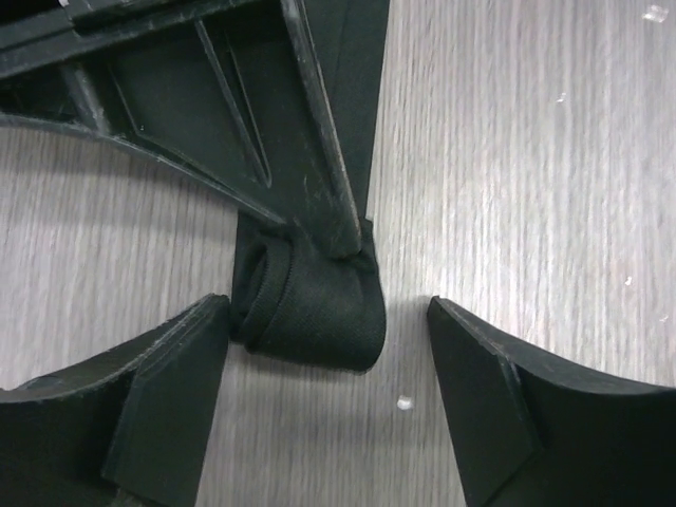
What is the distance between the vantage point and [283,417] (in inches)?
5.93

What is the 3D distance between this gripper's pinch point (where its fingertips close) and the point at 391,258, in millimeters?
30

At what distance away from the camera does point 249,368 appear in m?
0.153

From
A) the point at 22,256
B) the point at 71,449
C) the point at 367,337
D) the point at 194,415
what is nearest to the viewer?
the point at 71,449

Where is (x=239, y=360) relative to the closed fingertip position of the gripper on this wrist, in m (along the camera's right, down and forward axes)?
(-0.034, 0.021, 0.004)

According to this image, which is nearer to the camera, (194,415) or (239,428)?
(194,415)

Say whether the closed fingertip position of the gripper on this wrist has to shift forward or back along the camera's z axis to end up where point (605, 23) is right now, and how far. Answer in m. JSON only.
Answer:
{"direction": "forward", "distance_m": 0.020}

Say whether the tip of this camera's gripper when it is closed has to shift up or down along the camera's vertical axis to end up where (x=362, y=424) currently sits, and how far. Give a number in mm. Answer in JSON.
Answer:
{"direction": "down", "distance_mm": 43}

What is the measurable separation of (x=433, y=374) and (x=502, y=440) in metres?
0.066

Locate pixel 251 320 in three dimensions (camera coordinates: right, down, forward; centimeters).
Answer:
(-2.7, 2.0, 12.8)

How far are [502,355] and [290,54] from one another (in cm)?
9.0

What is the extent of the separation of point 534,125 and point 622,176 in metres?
0.040

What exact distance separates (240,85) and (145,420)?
8.6 cm

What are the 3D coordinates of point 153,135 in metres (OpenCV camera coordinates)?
(-0.054, -0.035, 0.119)

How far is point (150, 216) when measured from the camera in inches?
6.26

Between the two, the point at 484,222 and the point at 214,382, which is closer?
the point at 214,382

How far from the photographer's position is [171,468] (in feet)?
0.317

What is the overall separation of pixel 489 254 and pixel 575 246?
0.110ft

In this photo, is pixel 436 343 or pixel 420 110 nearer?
pixel 436 343

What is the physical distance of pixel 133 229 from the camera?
0.158 m

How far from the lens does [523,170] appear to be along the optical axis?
162 mm

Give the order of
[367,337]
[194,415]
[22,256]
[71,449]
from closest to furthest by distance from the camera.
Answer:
[71,449] < [194,415] < [367,337] < [22,256]

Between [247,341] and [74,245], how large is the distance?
0.270 ft

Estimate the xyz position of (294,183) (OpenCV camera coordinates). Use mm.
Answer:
(-14, -22, 125)

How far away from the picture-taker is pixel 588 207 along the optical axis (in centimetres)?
16.0

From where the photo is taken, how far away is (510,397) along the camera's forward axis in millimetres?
82

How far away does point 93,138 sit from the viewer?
113mm
